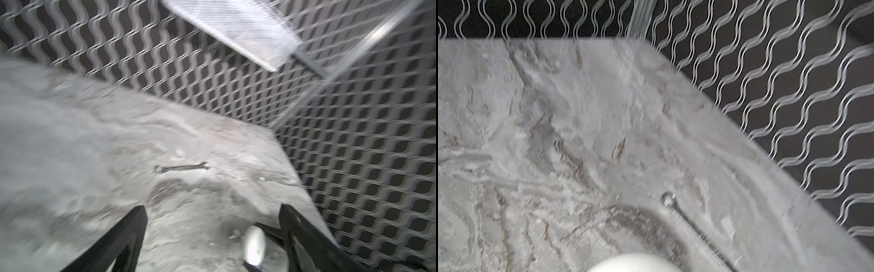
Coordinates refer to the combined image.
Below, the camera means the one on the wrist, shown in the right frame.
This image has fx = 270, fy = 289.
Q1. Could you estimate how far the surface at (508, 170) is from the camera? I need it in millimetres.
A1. ~300 millimetres

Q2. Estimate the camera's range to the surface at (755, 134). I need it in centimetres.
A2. ~60.9 centimetres

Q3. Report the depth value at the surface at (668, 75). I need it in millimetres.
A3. ~630 millimetres

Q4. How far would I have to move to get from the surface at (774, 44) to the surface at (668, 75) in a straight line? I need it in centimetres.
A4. ~21.3 centimetres

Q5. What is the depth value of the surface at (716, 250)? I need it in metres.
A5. ~0.336 metres

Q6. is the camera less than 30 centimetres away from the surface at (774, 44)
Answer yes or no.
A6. No

